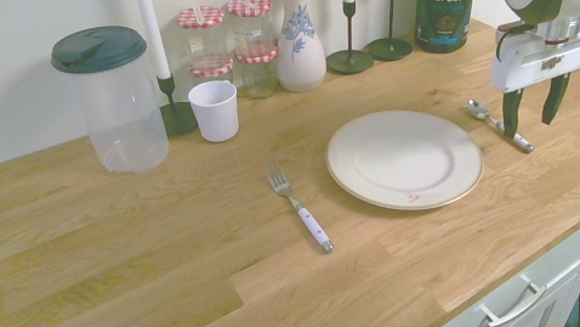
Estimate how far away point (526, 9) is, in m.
0.574
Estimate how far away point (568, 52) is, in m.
0.749
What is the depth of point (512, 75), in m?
0.708
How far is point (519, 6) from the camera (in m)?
0.580
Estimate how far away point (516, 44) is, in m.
0.685
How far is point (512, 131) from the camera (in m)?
0.785
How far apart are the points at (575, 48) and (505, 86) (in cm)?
14.7
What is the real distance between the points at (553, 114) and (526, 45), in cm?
18.2
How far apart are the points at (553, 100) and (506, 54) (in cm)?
17.5
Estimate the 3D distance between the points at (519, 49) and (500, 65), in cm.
3.4
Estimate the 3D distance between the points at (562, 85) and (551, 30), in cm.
14.0
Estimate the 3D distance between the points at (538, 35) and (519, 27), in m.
0.031
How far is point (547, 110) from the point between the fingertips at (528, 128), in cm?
4.7
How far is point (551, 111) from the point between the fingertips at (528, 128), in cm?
4.8
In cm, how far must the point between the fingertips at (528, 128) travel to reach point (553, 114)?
4.9
